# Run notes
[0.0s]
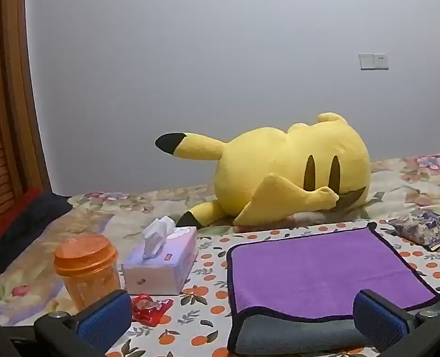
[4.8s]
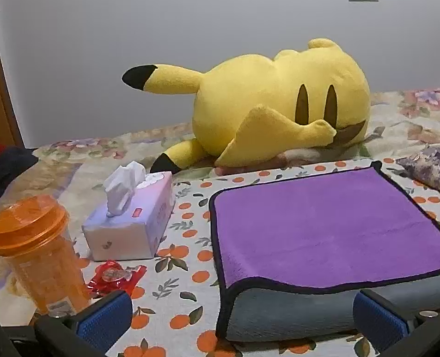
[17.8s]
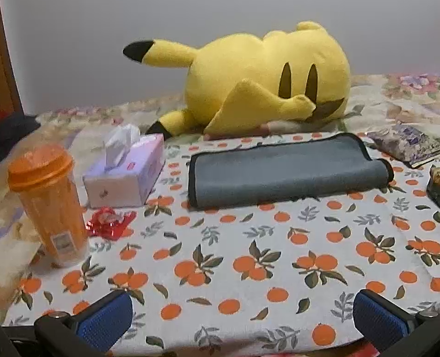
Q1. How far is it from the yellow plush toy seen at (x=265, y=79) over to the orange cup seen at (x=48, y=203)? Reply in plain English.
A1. Just about 522 millimeters.

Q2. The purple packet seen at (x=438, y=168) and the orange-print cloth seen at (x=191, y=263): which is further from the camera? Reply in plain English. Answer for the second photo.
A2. The purple packet is further.

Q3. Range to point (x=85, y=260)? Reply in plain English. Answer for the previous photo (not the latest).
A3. The depth is 428 millimeters.

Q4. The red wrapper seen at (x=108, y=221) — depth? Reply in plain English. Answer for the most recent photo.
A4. Roughly 436 millimeters from the viewpoint.

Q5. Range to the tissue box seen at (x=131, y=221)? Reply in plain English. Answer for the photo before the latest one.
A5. About 400 millimeters.

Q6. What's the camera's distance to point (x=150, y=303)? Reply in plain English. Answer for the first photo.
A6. It's 465 millimeters away.

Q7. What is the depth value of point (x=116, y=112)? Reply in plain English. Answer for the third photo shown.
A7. Maybe 1003 millimeters.

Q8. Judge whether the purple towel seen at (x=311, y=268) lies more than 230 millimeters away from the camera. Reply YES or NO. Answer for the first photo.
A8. YES

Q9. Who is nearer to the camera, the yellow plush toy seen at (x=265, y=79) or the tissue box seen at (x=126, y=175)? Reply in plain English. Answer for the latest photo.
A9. The tissue box is closer.

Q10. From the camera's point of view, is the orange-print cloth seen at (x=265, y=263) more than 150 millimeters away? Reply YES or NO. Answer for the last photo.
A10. YES

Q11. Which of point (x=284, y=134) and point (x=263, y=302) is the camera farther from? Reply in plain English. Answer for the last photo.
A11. Point (x=284, y=134), I'd say.

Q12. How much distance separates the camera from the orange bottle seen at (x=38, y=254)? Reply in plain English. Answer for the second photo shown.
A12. About 264 millimeters from the camera.

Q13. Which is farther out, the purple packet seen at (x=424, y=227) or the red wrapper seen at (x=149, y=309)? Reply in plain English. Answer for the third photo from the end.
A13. Farther: the purple packet

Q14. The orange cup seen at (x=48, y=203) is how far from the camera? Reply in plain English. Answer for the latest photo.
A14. It's roughly 340 millimeters from the lens.

